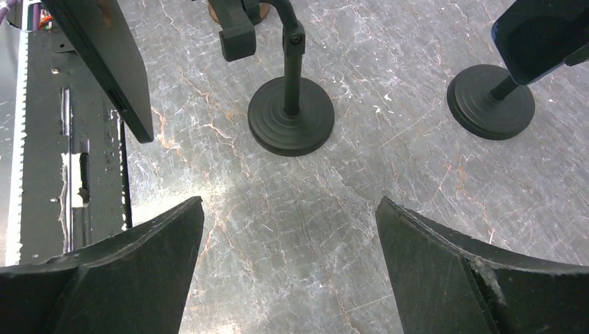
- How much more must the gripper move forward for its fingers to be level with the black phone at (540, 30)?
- 168 mm
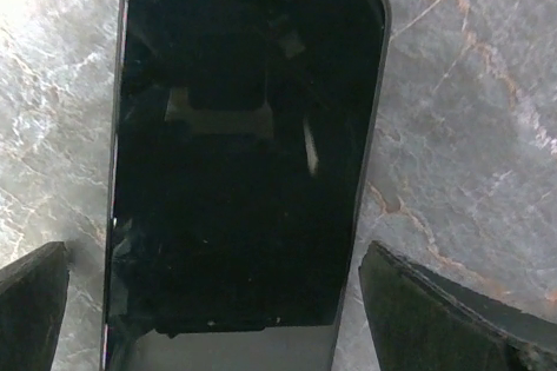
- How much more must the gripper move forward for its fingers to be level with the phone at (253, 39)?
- 35 mm
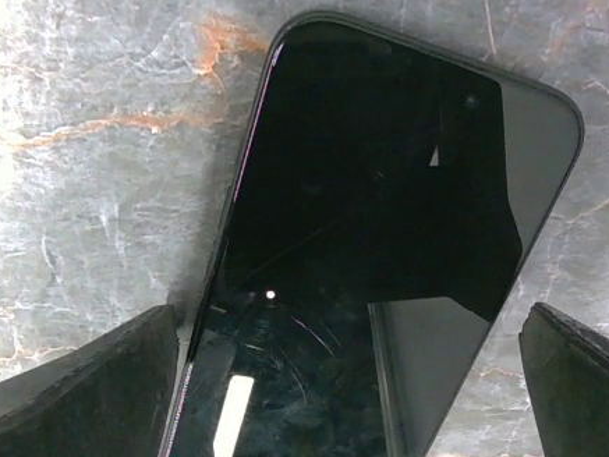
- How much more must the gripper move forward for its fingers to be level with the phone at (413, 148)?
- 19 mm
